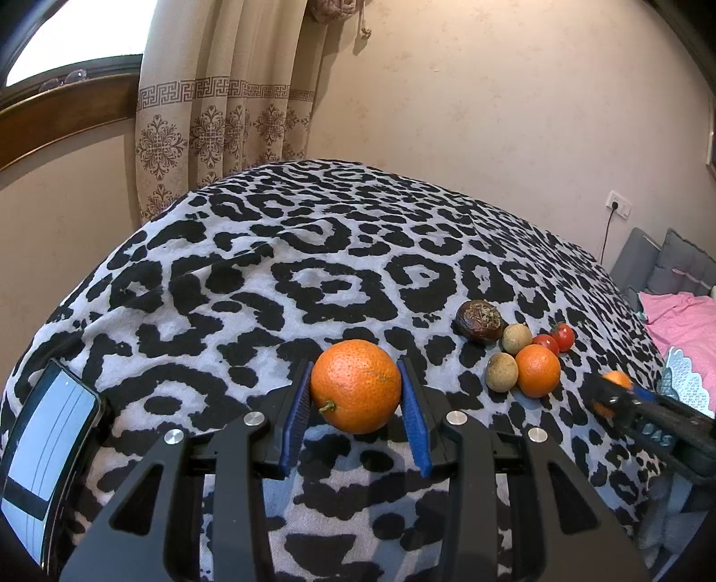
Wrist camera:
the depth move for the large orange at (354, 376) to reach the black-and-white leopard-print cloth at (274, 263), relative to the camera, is farther
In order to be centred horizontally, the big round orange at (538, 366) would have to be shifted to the left.
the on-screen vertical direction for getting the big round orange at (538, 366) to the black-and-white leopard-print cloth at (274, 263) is up
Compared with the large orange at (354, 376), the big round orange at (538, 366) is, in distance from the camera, farther.
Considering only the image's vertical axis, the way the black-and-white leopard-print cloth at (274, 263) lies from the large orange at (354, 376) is up.
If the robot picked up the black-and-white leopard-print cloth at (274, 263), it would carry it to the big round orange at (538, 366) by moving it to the right in the frame.
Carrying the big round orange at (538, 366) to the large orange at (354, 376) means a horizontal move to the left in the frame.
